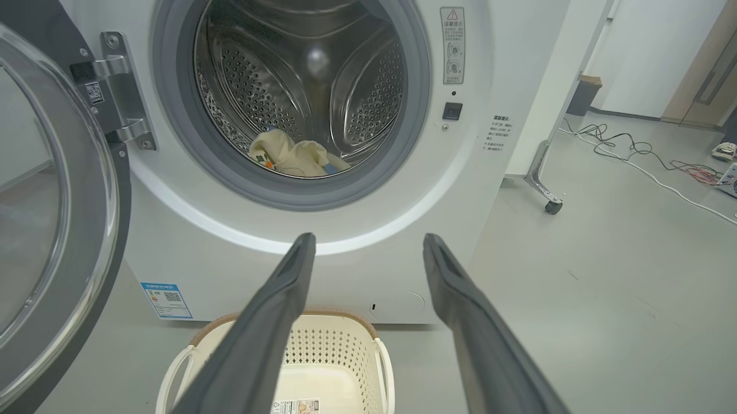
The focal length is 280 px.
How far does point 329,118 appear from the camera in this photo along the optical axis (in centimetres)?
65.4

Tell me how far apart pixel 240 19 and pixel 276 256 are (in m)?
0.438

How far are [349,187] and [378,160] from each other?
0.198 feet

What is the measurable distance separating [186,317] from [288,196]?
14.25 inches

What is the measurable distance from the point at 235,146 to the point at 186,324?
1.396 ft

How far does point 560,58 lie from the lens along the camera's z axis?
3.161 ft

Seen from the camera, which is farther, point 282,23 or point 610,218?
point 610,218

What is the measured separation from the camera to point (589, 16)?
89.7 centimetres

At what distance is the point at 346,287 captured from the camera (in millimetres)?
523

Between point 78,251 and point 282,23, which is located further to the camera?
point 282,23

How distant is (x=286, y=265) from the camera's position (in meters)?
0.092

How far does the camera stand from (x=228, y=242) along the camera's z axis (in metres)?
0.445

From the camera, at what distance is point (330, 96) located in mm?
630

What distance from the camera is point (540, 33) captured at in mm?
305

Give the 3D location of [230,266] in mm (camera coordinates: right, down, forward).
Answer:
(-232, 112, 475)

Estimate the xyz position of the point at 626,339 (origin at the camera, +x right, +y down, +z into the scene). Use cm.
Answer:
(61.9, 33.3, 64.6)

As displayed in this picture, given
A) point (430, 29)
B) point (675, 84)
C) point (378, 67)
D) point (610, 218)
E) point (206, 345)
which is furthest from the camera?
point (675, 84)

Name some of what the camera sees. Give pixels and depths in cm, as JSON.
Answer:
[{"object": "perforated steel drum", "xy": [368, 98], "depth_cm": 61.0}, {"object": "metal hinge", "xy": [118, 92], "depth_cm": 31.7}]
